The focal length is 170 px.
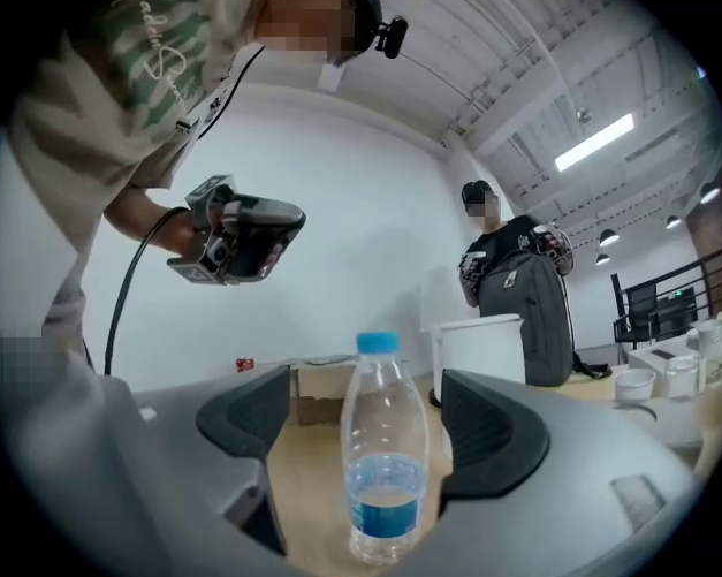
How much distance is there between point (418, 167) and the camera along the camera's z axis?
4.017 feet

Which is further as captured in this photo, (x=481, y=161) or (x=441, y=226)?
(x=481, y=161)

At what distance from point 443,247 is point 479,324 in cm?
95.6

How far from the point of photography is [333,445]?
257 mm

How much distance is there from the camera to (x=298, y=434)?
11.25 inches

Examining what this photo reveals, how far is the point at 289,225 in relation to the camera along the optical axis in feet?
0.679

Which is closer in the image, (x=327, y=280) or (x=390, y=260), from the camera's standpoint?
(x=327, y=280)

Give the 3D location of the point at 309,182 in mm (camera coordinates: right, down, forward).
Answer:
(-264, -539, 784)

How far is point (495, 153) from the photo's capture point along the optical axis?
160.1cm

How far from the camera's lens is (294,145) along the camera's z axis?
815 mm

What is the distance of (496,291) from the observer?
520mm

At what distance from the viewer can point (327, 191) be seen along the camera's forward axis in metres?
0.811

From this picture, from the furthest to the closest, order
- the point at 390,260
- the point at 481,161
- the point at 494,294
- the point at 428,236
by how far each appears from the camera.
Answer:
the point at 481,161, the point at 428,236, the point at 390,260, the point at 494,294

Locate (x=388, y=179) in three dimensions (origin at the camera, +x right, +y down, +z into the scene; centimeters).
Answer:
(18.1, -71.9, 102.3)

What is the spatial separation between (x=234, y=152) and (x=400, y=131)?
1.332 m

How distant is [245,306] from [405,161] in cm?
145.7

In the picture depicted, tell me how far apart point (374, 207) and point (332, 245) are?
0.361 meters

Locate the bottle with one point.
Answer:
[385, 457]
